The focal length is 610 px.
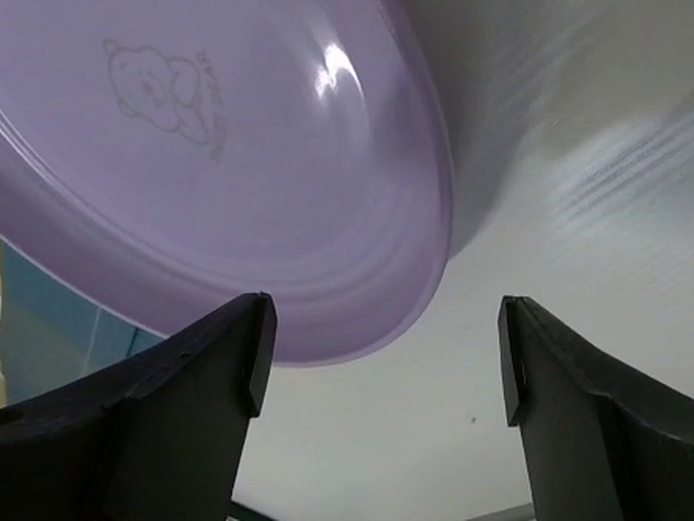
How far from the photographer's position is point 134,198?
236 millimetres

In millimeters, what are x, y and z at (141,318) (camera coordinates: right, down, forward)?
(-81, 23, 254)

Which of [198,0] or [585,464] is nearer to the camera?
[585,464]

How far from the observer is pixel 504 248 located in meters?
0.183

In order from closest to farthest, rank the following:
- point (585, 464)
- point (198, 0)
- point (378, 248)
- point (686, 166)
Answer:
point (585, 464) → point (686, 166) → point (198, 0) → point (378, 248)

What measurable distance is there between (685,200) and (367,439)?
211 mm

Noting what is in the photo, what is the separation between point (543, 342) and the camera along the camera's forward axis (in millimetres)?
109

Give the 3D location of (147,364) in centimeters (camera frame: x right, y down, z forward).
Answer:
(-3.2, 1.6, 10.2)

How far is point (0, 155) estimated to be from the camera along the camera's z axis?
0.239m

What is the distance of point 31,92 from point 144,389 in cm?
16.3

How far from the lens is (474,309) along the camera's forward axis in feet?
0.684

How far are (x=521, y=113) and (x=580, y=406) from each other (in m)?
0.087

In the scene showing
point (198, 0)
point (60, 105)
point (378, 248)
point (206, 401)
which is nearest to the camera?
point (206, 401)

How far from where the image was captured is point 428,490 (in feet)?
1.082

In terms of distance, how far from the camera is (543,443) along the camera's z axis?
10.8 cm

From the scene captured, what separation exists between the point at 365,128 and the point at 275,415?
21.2 cm

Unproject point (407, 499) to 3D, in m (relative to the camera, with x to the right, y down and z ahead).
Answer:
(0.035, 0.135, 0.349)

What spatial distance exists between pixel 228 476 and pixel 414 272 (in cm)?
8.1

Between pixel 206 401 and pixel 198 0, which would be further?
pixel 198 0

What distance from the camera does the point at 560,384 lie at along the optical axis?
3.73 inches

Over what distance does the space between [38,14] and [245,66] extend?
69 mm

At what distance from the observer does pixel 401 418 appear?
28.4 centimetres

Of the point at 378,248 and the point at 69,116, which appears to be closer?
the point at 378,248
